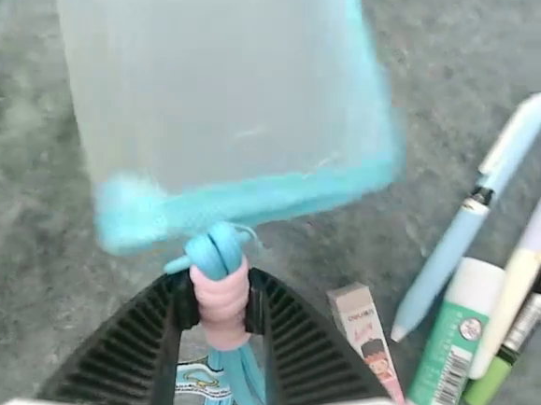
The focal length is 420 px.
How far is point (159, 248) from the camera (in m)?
0.194
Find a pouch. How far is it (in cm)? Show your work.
Location: (223, 90)
Endpoints: (77, 122), (380, 67)
Size in the image = √((380 - 77)² + (122 - 67)²) = 308 px
Actual size ≈ 15.2 cm
Distance = focal length · actual size / size in the image = 420 · 15.2 / 308 = 20.7 cm
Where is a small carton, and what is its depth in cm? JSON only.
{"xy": [364, 342], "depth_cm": 18.4}
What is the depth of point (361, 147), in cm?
21.3
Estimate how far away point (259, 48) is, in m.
0.209
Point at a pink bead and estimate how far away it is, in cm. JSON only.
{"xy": [221, 314], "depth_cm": 12.5}
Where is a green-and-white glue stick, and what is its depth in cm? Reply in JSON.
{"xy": [452, 352], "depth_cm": 18.9}
